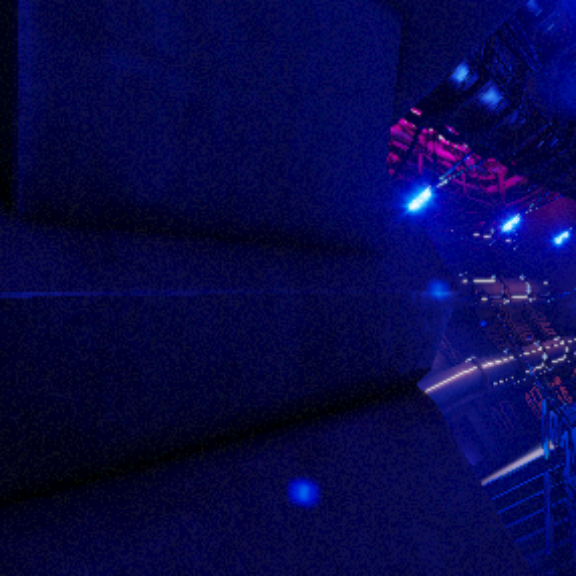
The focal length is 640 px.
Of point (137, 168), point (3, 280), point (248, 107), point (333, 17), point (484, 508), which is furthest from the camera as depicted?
point (484, 508)

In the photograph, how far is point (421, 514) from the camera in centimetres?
234

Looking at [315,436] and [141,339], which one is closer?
[141,339]

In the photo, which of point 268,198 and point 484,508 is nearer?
point 268,198

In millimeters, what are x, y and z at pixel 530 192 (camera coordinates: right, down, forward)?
(14590, -5509, 37774)

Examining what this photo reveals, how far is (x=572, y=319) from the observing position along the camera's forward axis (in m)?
43.8

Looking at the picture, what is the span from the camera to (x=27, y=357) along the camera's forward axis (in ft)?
4.80

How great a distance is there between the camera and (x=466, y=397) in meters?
26.6

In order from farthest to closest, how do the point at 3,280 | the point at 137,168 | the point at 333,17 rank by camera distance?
1. the point at 333,17
2. the point at 137,168
3. the point at 3,280

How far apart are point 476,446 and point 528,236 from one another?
23852mm

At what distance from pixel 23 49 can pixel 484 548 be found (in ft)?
7.49

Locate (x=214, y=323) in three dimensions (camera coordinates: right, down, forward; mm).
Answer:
(-197, 115, 1897)

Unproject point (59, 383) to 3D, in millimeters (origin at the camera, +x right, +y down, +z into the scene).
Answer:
(-499, 228, 1516)

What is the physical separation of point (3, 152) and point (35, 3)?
0.32 m

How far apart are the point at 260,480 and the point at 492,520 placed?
131 cm

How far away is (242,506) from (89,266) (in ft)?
2.50

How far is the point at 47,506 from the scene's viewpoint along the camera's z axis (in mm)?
1479

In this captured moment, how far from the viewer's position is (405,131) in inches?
1257

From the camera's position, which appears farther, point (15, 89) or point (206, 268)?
point (206, 268)

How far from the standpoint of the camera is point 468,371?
89.0 feet

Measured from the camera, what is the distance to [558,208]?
45.3m

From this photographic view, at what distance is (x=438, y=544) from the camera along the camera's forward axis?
2.29 m

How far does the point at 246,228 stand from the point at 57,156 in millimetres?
671
